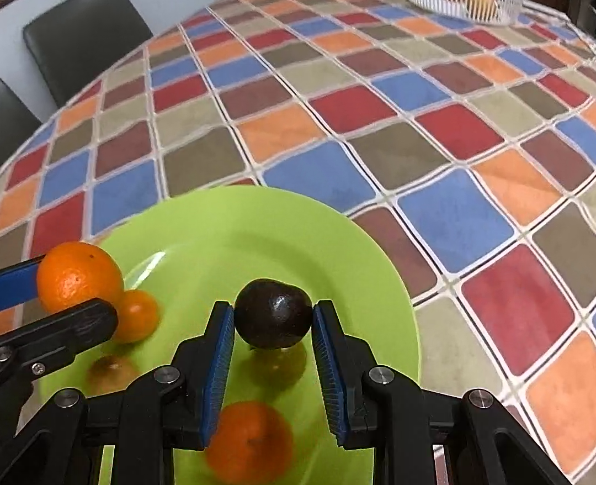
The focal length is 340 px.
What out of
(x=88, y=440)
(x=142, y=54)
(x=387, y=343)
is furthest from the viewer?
(x=142, y=54)

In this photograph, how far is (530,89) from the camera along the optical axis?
310 mm

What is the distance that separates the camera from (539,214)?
212mm

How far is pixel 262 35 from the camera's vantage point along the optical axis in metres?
0.446

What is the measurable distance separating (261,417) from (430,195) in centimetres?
18.6

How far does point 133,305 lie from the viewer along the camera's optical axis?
173 mm

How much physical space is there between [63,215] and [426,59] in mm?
441

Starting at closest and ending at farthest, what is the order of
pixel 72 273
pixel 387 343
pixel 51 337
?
pixel 51 337
pixel 72 273
pixel 387 343

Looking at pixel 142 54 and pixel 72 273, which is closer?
pixel 72 273

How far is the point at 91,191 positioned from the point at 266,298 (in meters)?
0.251

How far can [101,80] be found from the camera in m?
0.445

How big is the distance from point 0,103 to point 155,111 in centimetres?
57.9

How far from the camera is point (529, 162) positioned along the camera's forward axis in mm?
243

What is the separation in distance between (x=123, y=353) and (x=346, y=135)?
0.786 ft

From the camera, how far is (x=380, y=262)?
18.4cm

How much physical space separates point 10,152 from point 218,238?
0.727 m

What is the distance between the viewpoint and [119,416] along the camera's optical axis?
62mm

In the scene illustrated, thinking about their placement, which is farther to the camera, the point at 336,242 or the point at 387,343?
the point at 336,242

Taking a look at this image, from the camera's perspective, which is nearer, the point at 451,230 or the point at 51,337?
the point at 51,337

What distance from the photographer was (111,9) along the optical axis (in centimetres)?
73.6

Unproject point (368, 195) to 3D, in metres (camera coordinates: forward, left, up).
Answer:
(0.239, -0.051, 0.033)

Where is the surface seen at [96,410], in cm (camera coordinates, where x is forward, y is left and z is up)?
(6.7, 4.9, -4.3)

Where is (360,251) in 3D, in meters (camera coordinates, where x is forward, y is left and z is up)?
(0.191, -0.035, -0.005)
